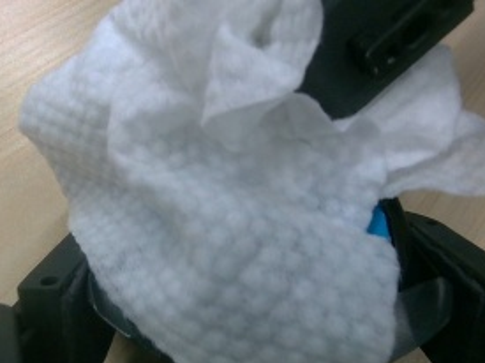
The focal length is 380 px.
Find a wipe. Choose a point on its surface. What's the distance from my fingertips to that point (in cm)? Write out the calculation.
Where the fingertips would meet: at (251, 237), depth ≈ 11.4 cm
Wipe: at (224, 187), depth ≈ 6.5 cm
Forward = object depth - fingertip depth = 6.5 - 11.4 = -4.9 cm
Right of the fingertips ≈ -0.9 cm
Down from the fingertips ≈ -1.2 cm
Straight-line distance = √(forward² + right² + down²) = √((-4.9)² + (-0.9)² + (-1.2)²) = 5.1 cm
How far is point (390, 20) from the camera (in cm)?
6.5
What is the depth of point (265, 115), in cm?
6.5
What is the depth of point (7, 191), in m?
0.12
